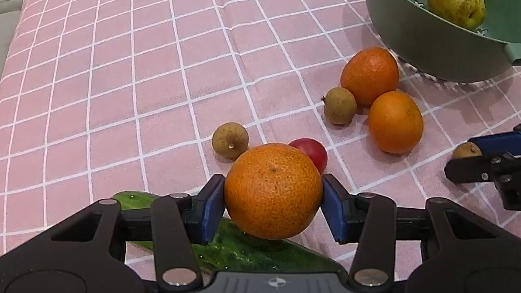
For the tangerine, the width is 41 millimetres.
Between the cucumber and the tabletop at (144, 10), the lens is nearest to the cucumber.
